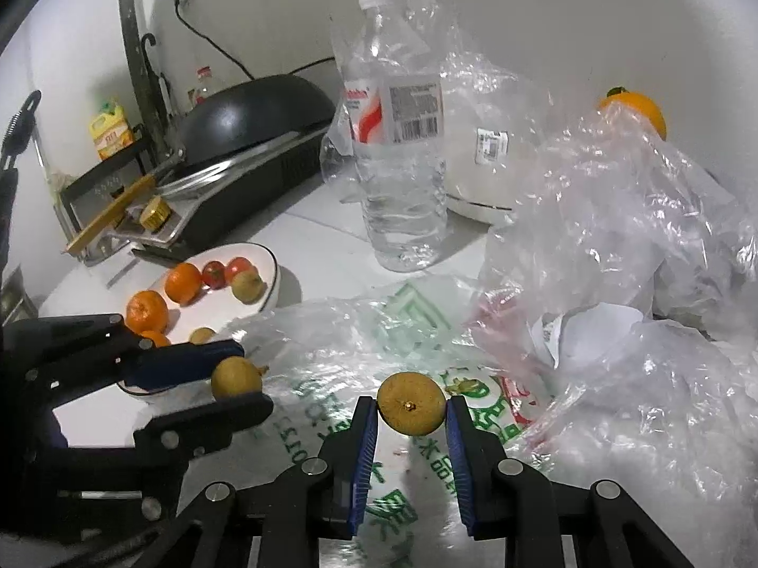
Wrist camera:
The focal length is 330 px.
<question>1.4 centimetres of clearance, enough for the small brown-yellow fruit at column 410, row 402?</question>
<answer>No.</answer>
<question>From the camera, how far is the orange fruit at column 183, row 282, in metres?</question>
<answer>~0.246 metres.</answer>
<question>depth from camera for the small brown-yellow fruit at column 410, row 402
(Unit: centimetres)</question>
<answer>~11.3 centimetres.</answer>
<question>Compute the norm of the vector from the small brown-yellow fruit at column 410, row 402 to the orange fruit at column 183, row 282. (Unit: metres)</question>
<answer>~0.255 metres.</answer>
